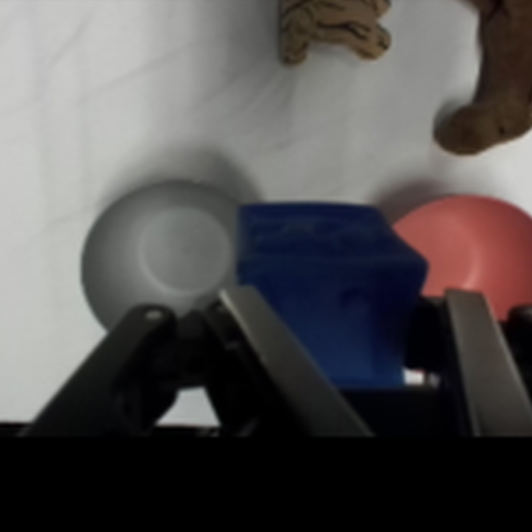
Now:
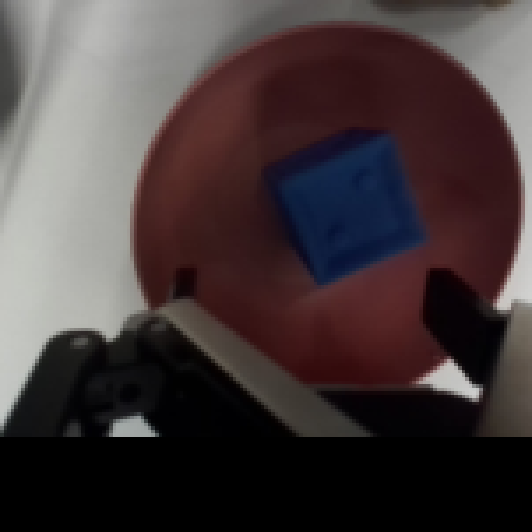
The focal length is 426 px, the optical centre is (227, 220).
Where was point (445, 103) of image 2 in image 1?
[491, 207]
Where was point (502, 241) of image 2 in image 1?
out of view
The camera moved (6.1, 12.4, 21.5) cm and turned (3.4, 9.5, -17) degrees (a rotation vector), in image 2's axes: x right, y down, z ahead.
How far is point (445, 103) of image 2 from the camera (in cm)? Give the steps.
Match in image 1: (491, 207)
Lens distortion: small
With the camera's turn undone = (491, 207) rotated by (-3.4, -9.5, 17) degrees = (393, 294)
Shift in y = 294 - 103 = 191 px
Pixels from centre = 294 - 220 = 74 px
Depth = (focal length × move down - pixels from centre × move ahead) / shift = (426 × 12.4 - 74 × 21.5) / 191 = (5282.4 - 1591) / 191 = 3691.4 / 191 = 19.3 cm
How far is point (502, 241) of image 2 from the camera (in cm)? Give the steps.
Match in image 1: out of view, so can't triangulate
Depth ≈ 20.1 cm
